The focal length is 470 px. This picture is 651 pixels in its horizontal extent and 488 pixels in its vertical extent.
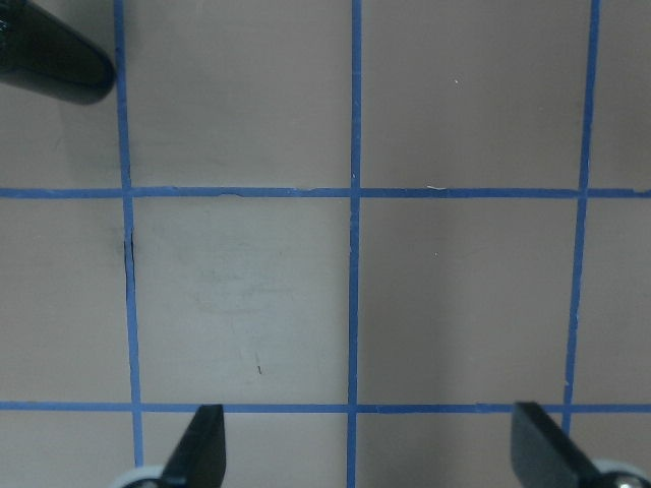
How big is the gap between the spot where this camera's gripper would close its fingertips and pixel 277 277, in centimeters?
35.5

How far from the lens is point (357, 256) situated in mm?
505

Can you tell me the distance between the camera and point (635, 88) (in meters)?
0.48

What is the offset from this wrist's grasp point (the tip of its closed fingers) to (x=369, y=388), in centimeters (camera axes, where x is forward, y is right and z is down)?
(36.2, 3.2, 10.4)

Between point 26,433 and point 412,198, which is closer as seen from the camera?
point 412,198

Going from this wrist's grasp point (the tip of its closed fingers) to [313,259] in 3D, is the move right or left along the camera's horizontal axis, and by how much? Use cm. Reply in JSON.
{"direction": "left", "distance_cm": 2.9}

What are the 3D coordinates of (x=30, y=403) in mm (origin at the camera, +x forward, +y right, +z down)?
(525, -337, 180)

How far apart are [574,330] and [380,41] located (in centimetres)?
37.3

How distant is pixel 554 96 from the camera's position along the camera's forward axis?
485 millimetres

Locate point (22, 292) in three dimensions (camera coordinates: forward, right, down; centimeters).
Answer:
(51.0, -33.4, 5.4)

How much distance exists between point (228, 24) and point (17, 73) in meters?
0.20

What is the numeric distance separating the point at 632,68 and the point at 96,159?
564mm

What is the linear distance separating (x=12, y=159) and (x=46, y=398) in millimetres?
264

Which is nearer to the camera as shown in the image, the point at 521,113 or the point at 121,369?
the point at 521,113

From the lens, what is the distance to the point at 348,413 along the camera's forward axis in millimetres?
526

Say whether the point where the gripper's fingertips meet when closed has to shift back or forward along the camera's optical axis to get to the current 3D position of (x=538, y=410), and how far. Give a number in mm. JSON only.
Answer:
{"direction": "back", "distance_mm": 22}

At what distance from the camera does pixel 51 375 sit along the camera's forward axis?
52.1cm

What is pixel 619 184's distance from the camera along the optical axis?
1.626ft

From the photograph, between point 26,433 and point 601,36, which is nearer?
point 601,36

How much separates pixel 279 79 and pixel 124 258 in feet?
0.82

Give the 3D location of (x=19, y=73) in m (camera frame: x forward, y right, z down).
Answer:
(0.365, -0.242, -0.132)

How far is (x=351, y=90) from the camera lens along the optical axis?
48.4 centimetres

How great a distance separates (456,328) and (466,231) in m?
0.11

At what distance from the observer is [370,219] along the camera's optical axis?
1.641ft

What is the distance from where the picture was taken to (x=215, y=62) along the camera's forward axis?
481mm
